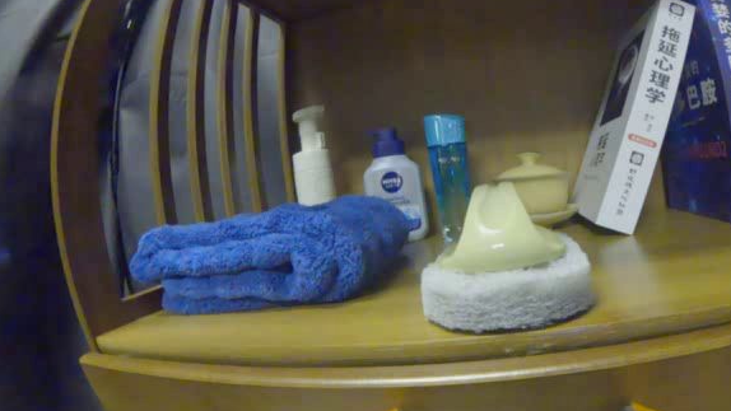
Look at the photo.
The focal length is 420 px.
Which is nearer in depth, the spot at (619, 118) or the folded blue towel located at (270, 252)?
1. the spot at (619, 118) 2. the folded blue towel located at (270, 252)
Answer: 2
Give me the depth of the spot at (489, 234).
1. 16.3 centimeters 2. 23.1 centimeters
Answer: 1
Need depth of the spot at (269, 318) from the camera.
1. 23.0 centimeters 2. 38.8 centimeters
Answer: 1
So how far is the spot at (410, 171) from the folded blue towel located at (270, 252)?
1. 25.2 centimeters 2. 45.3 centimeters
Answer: 1
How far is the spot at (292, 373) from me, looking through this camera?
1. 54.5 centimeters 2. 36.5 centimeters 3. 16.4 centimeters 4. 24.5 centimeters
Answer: 3
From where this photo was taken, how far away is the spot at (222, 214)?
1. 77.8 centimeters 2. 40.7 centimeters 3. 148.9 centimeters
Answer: 2
